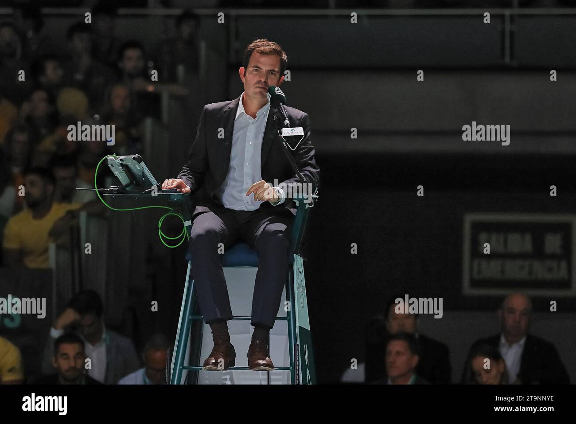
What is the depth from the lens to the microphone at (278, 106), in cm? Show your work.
Edges: (275, 86), (284, 126)
Real size across the view ≈ 16.2 cm
Size in pixels = √((284 − 275)² + (126 − 86)²) = 41 px
Focal length ≈ 1970 px
Depth = focal length × real size ÷ size in pixels = 1970 × 16.2 ÷ 41 = 778.4 cm
